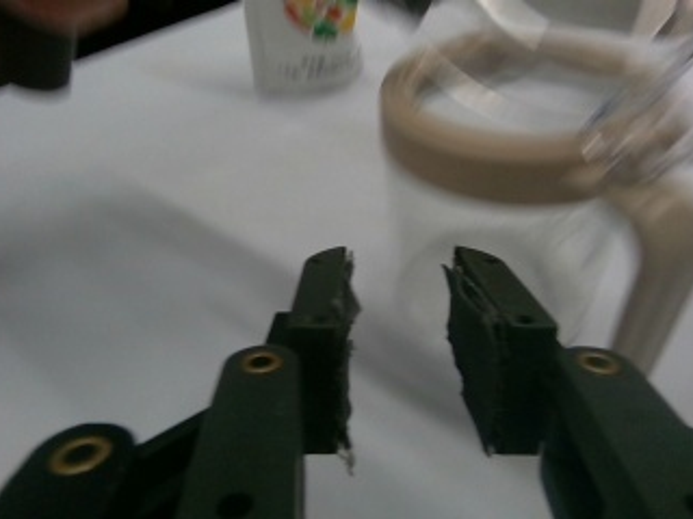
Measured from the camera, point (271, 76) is 34.5 centimetres away.
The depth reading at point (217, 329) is 20.1 centimetres.
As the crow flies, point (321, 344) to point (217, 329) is 13.5 centimetres.
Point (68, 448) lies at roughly 5.9 centimetres from the camera.
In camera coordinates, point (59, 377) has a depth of 19.1 centimetres.
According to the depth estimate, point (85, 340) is 20.4 centimetres from the camera.
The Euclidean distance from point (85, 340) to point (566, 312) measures 20.2 centimetres.
